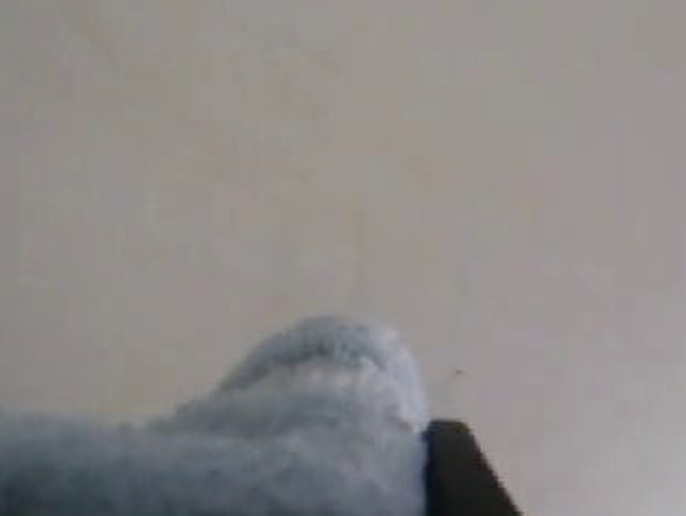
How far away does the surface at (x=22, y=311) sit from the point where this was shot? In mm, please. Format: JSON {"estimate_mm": 229}
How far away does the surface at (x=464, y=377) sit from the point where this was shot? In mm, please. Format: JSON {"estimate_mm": 289}
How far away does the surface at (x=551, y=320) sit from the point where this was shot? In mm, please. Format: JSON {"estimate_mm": 305}
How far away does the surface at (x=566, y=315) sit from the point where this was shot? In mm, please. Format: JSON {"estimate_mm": 308}
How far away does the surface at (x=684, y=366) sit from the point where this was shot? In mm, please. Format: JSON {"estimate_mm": 333}
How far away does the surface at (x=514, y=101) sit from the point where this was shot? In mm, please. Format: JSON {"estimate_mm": 299}
